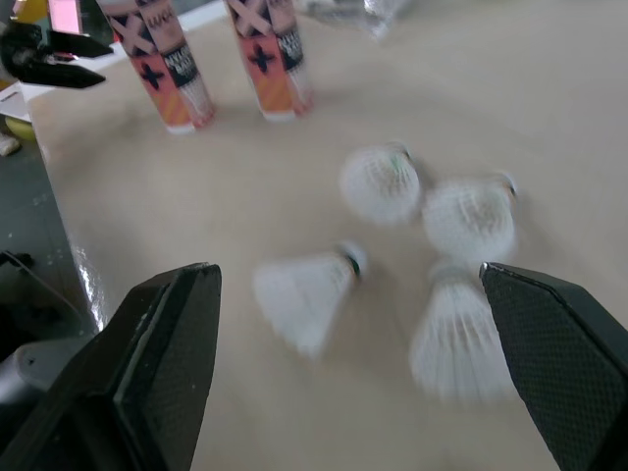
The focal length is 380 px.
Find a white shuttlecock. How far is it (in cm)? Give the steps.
Pixel: (380, 185)
Endpoints: (342, 193), (418, 178)
Size in the image = √((418 − 342)² + (193 − 178)²) = 77 px
Actual size ≈ 6.4 cm
Depth = focal length × actual size ÷ size in the image = 380 × 6.4 ÷ 77 = 31.6 cm
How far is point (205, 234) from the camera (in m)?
0.33
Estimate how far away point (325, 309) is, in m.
0.25
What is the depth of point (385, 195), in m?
0.31
